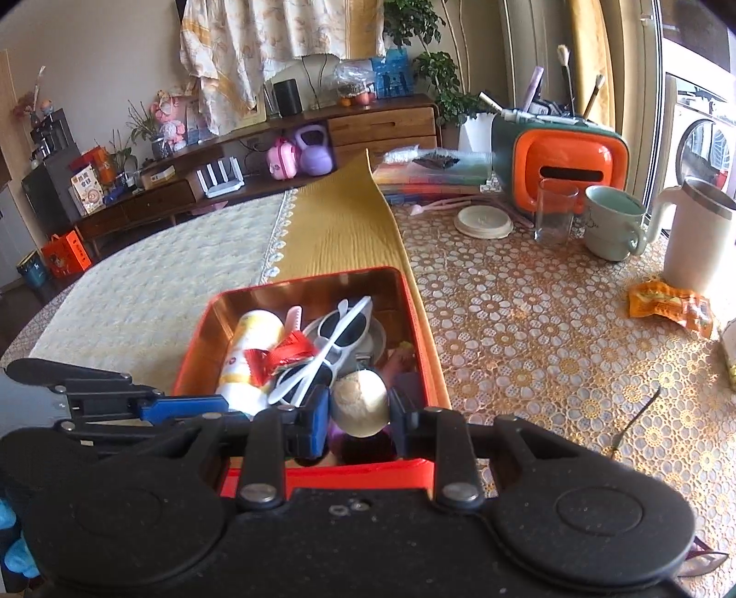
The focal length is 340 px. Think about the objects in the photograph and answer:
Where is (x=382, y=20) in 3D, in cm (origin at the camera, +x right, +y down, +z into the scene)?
(9.7, -139.2, 117.9)

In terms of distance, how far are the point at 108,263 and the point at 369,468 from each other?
0.746 m

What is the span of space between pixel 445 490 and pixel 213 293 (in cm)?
43.6

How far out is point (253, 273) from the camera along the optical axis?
0.446 m

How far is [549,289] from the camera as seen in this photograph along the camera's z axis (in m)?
0.337

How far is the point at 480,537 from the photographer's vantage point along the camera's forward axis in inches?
1.77

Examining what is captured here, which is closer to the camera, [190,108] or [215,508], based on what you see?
[215,508]

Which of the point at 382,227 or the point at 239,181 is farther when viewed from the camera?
the point at 239,181

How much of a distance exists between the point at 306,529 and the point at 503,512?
0.034 m

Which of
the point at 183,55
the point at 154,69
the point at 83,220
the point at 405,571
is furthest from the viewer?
the point at 83,220

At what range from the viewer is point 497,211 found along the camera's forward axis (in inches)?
17.88

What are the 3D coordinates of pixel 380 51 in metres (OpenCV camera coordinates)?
(0.087, -1.251, 1.284)

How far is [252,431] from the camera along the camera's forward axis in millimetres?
80

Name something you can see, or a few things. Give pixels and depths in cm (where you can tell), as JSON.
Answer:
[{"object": "round lid", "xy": [483, 222], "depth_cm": 44.1}, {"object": "orange tissue holder", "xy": [568, 173], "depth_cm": 37.0}, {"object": "beige round ball", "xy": [360, 400], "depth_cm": 12.9}, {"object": "clear glass", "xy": [554, 211]}, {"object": "white jug", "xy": [699, 238]}, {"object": "orange snack packet", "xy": [669, 303]}]

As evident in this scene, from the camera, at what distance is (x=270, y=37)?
1.297 metres

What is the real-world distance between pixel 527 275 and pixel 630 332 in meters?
0.137

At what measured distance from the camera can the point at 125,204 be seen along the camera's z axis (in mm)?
1737

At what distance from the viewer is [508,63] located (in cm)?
118.5
